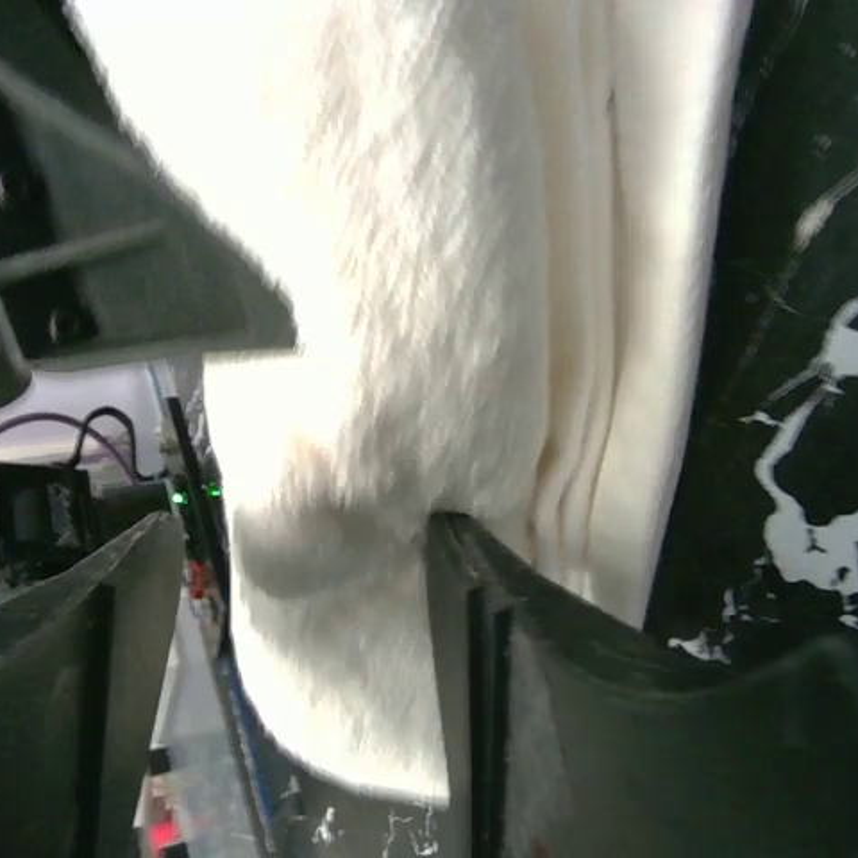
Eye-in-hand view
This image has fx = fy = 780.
Q: In the direction the gripper is pointing, how far off is the towel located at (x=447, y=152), in inches?
A: around 0.6 in
Q: Sideways distance, fingertips to the towel, in inches?
A: right by 0.9 in
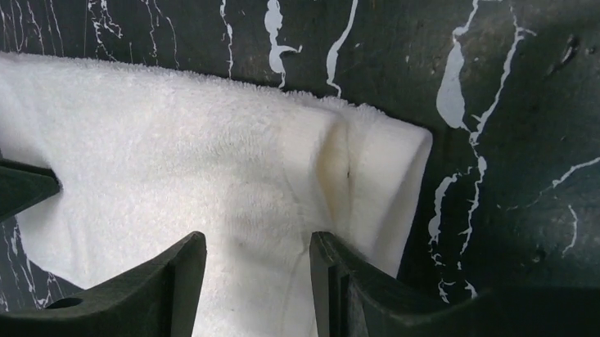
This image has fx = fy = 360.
Q: In the direction the gripper is pointing, how far off is the towel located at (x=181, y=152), in inches?
A: around 1.8 in
Q: Sideways distance, fingertips to the towel, in inches?
A: left by 1.5 in
